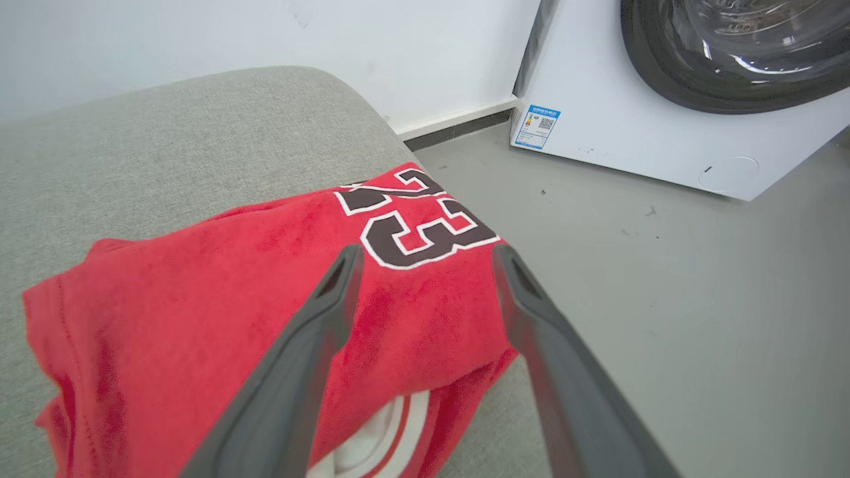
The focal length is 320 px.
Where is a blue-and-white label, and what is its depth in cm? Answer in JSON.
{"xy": [537, 126], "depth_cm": 83.5}
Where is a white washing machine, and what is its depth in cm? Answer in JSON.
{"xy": [664, 99], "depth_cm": 71.9}
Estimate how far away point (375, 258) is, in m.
0.16
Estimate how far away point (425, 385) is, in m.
0.14
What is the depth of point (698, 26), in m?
0.57
